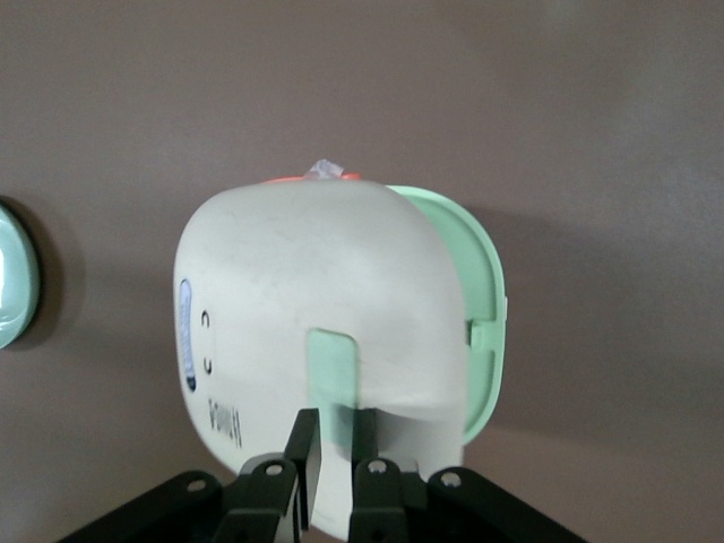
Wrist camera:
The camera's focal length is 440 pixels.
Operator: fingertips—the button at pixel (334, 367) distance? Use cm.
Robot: 2.0 centimeters
